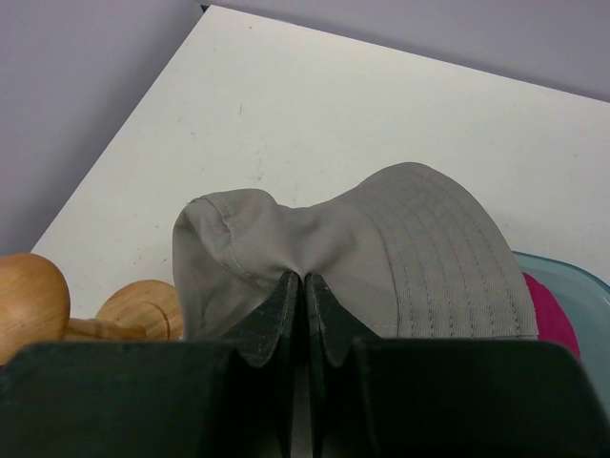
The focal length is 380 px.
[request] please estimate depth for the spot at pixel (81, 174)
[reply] Its depth is about 672 millimeters.
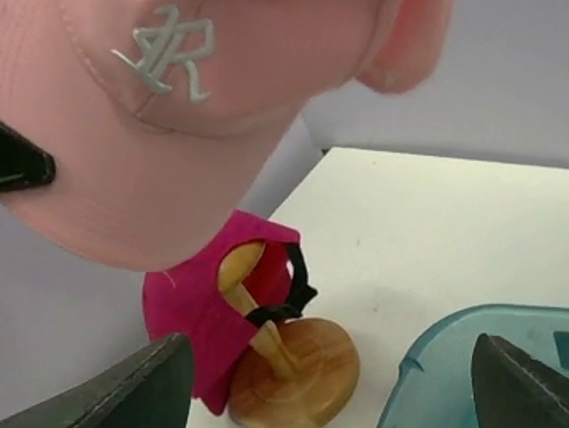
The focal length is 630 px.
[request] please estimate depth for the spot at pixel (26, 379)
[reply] Its depth is about 814 millimeters.
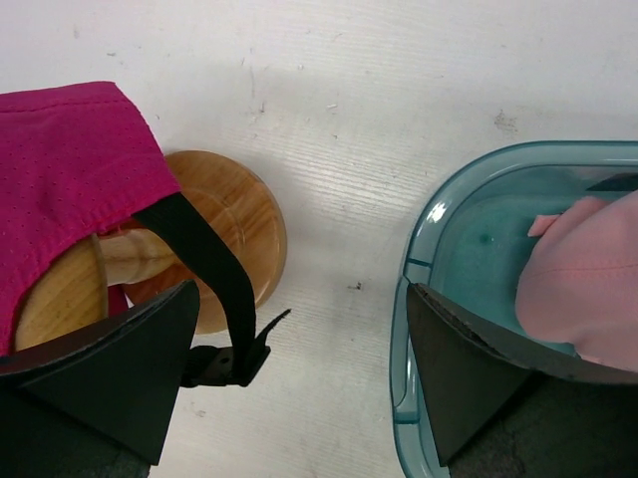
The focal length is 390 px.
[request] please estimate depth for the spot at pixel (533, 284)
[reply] Its depth is about 251 millimeters.
